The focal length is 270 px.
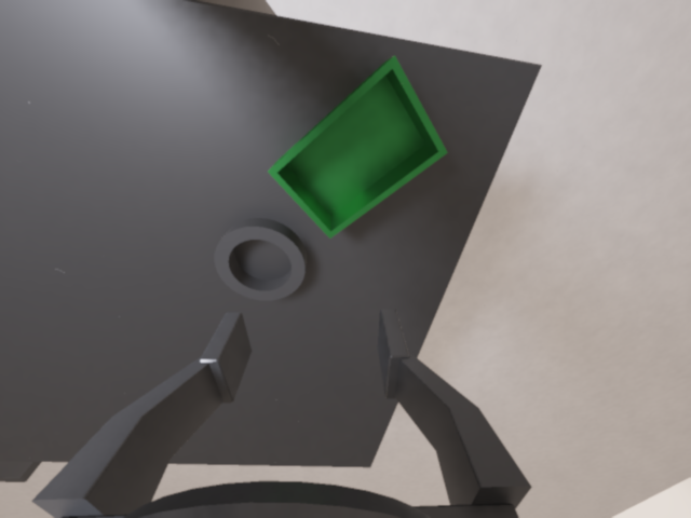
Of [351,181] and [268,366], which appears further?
[268,366]

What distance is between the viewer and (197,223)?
31.9 centimetres

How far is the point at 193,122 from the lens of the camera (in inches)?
10.34

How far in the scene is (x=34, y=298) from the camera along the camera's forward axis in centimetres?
36.9

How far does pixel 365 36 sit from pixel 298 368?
18.41 inches

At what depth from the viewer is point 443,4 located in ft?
2.71

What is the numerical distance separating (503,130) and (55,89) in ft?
1.42

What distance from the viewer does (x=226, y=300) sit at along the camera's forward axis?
38.3cm

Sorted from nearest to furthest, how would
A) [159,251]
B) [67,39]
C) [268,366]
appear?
[67,39], [159,251], [268,366]

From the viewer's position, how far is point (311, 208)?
271 mm

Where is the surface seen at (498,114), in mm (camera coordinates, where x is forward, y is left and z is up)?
(269, -155, 146)

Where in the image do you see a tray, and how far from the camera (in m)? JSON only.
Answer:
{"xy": [360, 151], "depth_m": 0.280}

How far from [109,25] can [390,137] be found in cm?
25.9

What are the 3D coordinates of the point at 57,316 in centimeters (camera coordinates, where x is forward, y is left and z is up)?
(38.8, 42.1, -8.4)

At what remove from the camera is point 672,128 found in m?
1.04

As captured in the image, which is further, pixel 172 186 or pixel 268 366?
pixel 268 366

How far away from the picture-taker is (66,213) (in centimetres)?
30.7

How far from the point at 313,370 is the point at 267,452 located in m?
0.33
